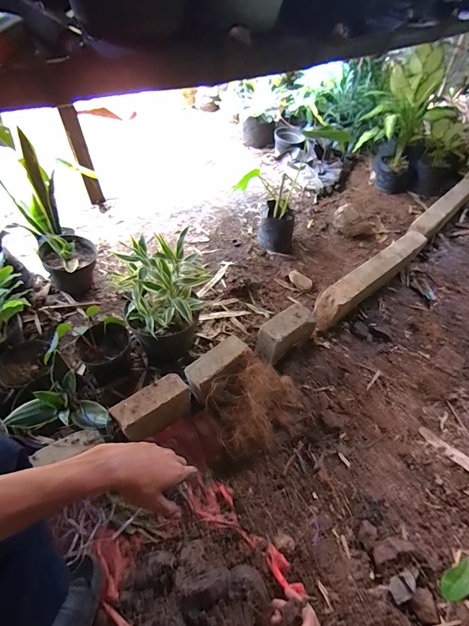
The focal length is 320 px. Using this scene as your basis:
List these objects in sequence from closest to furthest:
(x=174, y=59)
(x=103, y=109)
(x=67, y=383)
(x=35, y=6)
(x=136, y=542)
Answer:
(x=35, y=6)
(x=174, y=59)
(x=136, y=542)
(x=67, y=383)
(x=103, y=109)

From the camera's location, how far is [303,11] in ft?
2.14

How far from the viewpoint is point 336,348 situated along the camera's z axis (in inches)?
40.84

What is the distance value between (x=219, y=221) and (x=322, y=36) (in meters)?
0.81

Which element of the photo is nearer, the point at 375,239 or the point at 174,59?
the point at 174,59

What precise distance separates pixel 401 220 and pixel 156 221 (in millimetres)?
1176

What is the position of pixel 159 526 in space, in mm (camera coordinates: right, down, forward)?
(-160, 452, 682)

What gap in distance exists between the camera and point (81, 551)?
0.63 meters

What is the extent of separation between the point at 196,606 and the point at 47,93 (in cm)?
84.0

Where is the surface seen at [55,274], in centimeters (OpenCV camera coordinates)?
(-59.0, -12.8, 106.8)

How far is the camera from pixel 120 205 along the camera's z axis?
1.50 m

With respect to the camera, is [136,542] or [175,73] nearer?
[175,73]

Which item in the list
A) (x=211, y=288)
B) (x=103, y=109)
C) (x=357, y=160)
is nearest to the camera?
(x=211, y=288)

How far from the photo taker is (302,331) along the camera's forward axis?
0.93 meters

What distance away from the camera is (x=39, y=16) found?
0.43 metres

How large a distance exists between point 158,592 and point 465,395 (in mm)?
948

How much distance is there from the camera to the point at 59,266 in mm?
1046

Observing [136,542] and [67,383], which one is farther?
[67,383]

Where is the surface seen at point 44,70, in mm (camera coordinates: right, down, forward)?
(-230, -293, 391)

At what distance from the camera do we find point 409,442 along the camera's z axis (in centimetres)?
85.9

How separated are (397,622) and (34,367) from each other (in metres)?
0.98

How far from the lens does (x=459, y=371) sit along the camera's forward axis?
99.9 cm

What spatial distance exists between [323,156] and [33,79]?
1601mm
